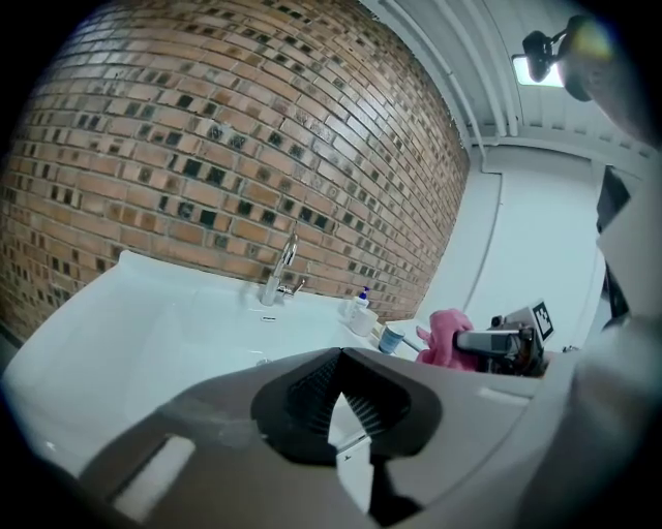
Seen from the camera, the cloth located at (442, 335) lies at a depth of 169 millimeters.
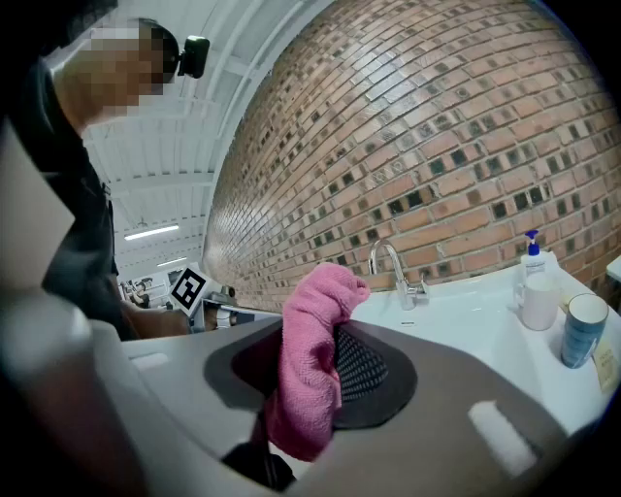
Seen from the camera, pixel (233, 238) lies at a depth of 1670 millimeters.
